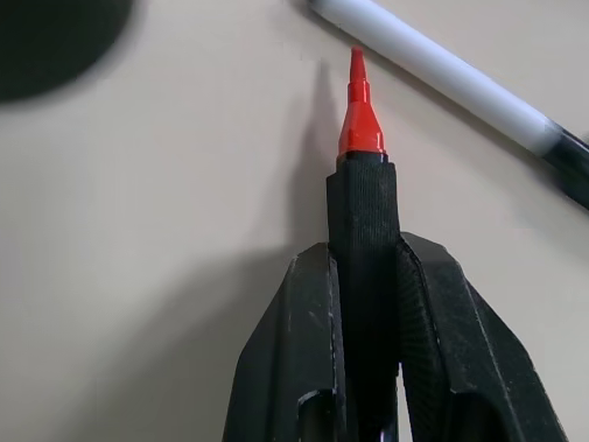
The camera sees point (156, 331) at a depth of 9.0 cm.
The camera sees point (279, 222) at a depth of 9.8 cm.
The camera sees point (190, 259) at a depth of 9.5 cm.
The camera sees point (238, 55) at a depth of 10.6 cm.
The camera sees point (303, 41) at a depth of 10.8 cm.
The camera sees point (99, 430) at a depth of 8.5 cm.
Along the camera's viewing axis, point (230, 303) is 9.3 cm out.
